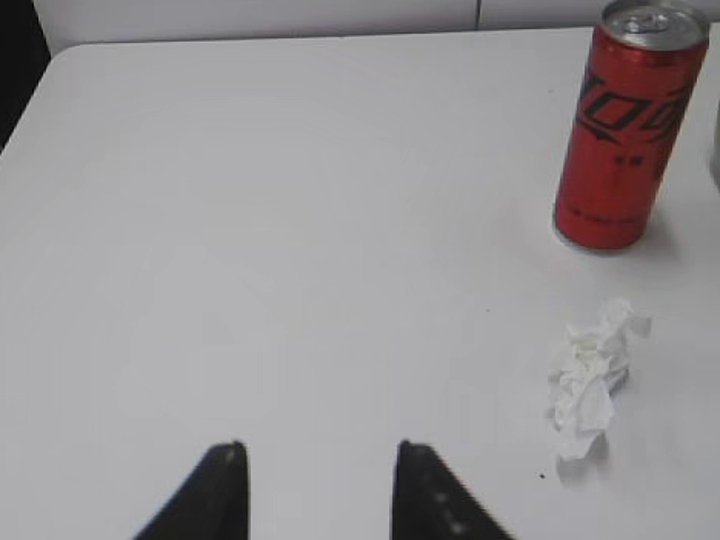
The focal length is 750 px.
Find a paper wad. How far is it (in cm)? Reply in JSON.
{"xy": [593, 377], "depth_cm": 37.6}
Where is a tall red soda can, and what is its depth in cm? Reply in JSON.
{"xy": [625, 122], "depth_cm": 40.2}
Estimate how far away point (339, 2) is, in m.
0.653
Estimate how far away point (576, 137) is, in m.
0.435
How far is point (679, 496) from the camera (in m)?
0.354
